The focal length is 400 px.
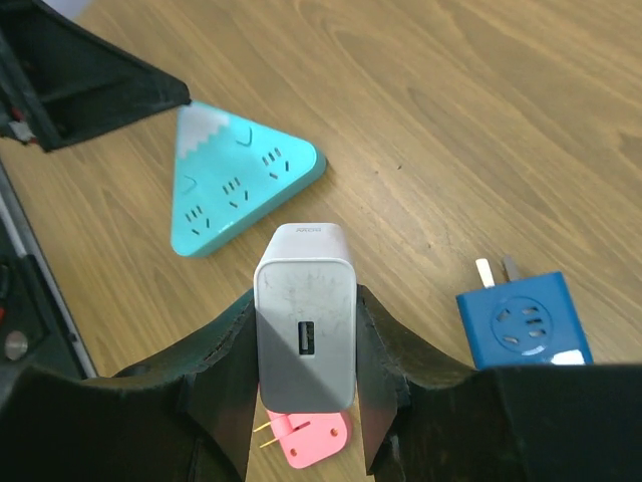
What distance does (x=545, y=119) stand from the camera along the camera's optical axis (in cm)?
29.2

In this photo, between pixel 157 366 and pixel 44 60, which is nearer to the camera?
pixel 157 366

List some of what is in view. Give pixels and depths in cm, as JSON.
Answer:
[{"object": "plug", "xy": [306, 315], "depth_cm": 12.2}]

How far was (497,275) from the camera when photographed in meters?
0.283

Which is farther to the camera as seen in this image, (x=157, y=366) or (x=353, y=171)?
(x=353, y=171)

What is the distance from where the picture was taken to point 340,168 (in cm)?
34.2

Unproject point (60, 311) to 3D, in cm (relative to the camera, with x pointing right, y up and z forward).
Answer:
(-28.3, -7.3, 42.3)

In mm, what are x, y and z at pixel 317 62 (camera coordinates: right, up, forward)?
(-5, 170, 370)

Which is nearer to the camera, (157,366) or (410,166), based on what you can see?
(157,366)

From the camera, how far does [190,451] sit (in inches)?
2.60

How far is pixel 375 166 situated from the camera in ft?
1.085

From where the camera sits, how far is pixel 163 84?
23.0 centimetres

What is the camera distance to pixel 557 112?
11.41 inches

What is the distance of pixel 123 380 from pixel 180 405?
11 mm

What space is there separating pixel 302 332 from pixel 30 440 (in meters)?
0.091

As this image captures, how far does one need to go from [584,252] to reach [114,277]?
1.368 feet

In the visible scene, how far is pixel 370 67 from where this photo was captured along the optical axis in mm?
350

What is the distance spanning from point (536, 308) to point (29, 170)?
56.9 cm
